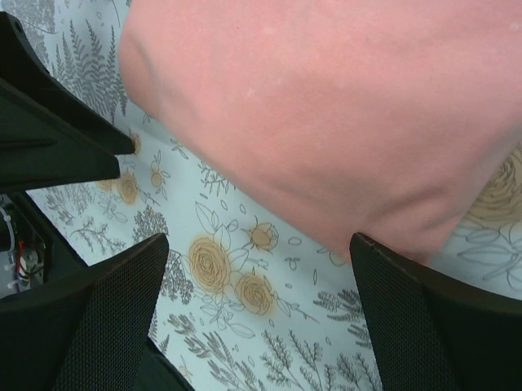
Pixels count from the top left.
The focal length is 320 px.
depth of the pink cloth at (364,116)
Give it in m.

0.125

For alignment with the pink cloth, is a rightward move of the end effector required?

yes

